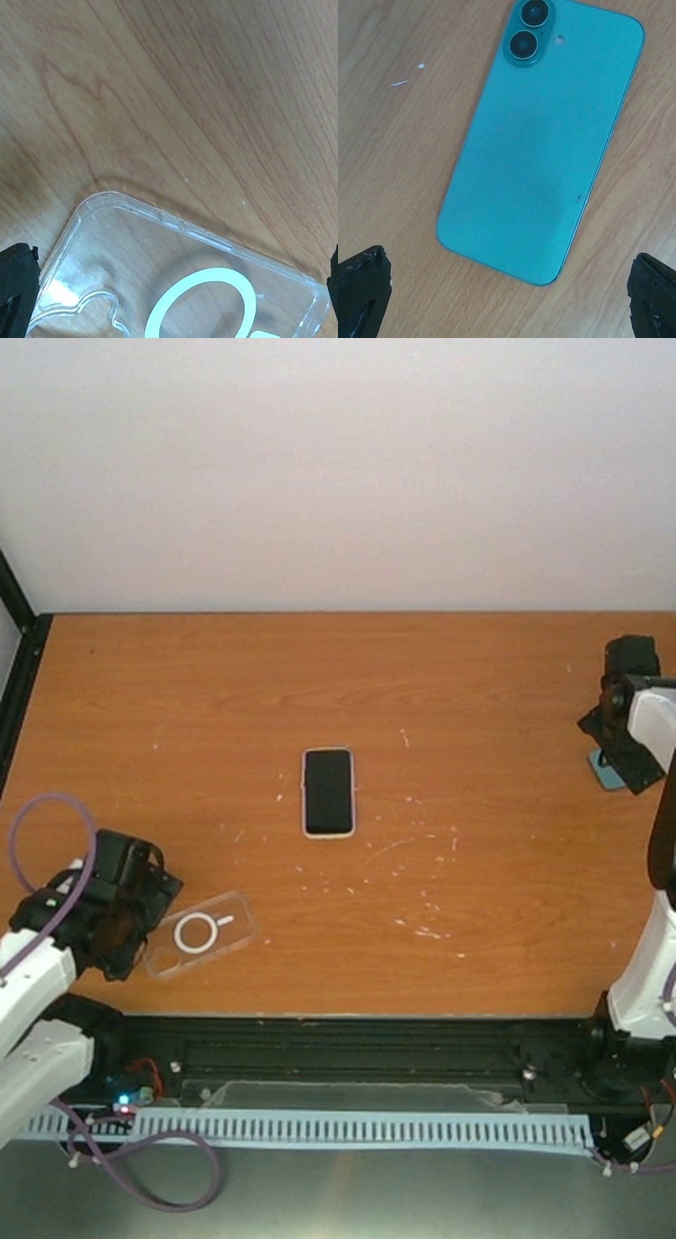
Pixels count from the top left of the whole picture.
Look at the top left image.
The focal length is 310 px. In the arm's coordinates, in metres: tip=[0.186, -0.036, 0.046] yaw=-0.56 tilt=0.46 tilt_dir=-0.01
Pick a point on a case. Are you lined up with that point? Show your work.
Case: pixel (126, 250)
Going straight down, the gripper lands at: (146, 214)
Offset right in the picture ≈ -0.009 m
Offset up in the picture ≈ -0.015 m
Picture right, in the arm's axes = (cos(yaw), sin(yaw)) = (cos(-0.56), sin(-0.56)) = (0.847, -0.531)
Picture up, in the arm's axes = (-sin(yaw), cos(yaw)) = (0.531, 0.847)
Move = offset right · picture right + offset up · picture up = -0.009 · (0.847, -0.531) + (-0.015) · (0.531, 0.847) = (-0.016, -0.008) m
New position = tip + move = (0.186, -0.036) + (-0.016, -0.008) = (0.170, -0.044) m
Distance to move = √((-0.016)² + (-0.008)²) = 0.018 m
Lined up (within 0.02 m)? 0.018 < 0.02, so yes
